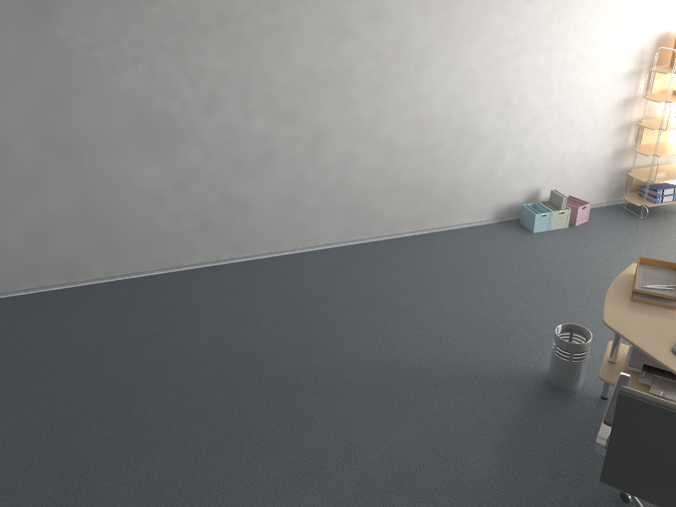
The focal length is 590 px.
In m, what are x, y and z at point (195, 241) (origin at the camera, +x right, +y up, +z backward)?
(-1.24, 0.11, -5.09)

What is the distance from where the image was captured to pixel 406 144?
17.0 ft

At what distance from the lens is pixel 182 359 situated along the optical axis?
403 centimetres

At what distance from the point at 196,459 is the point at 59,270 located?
2.49 meters

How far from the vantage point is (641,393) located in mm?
2072

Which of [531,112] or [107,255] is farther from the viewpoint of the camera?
[531,112]

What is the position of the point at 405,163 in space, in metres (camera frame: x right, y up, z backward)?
(0.60, 0.81, -5.25)

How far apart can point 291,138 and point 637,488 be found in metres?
3.56

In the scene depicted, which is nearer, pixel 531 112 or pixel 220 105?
pixel 220 105

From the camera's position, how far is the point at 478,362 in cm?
388

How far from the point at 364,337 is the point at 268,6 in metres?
2.56

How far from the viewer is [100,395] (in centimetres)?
374

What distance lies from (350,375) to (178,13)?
9.41 ft

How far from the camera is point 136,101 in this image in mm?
4458

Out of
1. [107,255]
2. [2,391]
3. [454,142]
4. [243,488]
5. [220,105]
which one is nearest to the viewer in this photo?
[243,488]

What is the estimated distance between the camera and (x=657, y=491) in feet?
7.44

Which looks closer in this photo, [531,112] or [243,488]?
[243,488]

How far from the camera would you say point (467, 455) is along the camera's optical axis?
3.19m

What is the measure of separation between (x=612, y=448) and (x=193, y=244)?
3748mm

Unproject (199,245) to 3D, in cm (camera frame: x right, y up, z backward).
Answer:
(-122, 7, -512)

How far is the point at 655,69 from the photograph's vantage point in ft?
17.2

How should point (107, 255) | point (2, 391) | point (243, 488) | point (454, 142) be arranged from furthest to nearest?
point (454, 142) → point (107, 255) → point (2, 391) → point (243, 488)

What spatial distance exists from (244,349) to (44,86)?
7.89 ft
